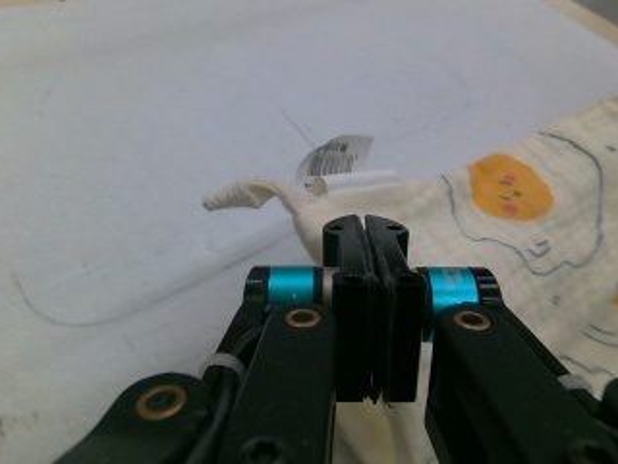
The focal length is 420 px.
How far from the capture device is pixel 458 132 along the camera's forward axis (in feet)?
0.834

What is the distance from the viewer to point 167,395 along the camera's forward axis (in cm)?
5.9

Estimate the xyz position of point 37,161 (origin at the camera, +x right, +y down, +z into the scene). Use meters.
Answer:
(-0.123, -0.032, 0.192)

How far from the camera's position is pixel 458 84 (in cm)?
28.9

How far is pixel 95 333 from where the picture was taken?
15.0 centimetres

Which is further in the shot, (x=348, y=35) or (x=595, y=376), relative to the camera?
(x=348, y=35)

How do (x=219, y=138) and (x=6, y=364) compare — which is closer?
(x=6, y=364)

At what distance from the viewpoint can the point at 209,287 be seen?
16.8 cm

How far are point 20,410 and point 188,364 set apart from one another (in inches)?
2.02

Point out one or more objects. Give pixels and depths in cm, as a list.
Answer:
- cloth (532,240): 15.8 cm

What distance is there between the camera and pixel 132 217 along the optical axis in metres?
0.182

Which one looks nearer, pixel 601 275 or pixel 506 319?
pixel 506 319

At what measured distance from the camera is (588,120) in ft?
0.630

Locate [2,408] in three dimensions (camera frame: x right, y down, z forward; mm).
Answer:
(-95, 55, 132)

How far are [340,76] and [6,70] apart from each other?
0.187 metres

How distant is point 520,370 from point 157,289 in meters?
0.138

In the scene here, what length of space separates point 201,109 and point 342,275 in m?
0.178

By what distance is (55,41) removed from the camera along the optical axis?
246 mm
